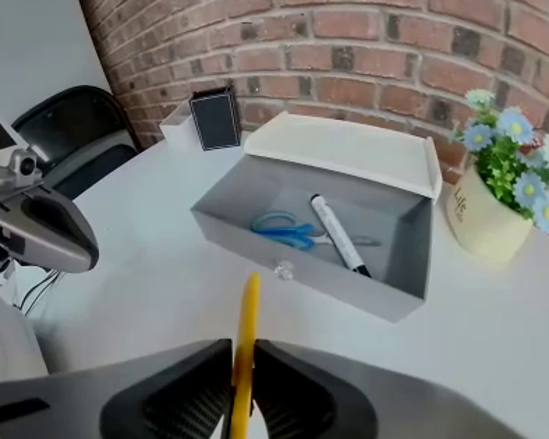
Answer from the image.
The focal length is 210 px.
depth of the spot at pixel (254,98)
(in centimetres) Around 45.9 cm
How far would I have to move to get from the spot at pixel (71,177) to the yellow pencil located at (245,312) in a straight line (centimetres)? Around 78.1 cm
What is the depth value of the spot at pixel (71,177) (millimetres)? Around 506 mm
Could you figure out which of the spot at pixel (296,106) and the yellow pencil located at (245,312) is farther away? The spot at pixel (296,106)
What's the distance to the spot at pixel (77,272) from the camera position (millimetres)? Around 133 mm
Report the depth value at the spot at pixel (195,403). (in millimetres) Around 60 mm
